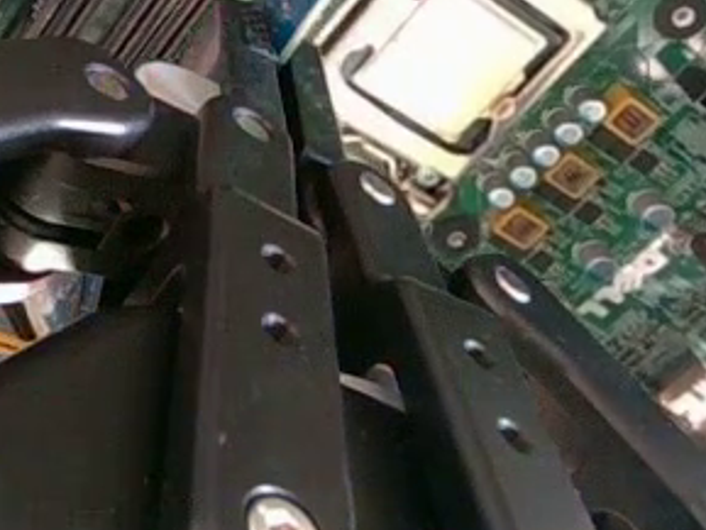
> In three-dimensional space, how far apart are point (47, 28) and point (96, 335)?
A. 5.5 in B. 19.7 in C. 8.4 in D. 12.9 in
A
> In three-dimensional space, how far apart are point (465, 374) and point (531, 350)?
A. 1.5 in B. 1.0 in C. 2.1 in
B
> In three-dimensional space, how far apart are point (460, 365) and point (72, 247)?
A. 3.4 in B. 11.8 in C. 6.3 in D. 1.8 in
D
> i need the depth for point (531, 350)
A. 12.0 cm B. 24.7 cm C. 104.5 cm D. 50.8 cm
A
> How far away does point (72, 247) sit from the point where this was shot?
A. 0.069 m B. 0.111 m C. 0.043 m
B
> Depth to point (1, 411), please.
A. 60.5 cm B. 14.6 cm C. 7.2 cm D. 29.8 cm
C
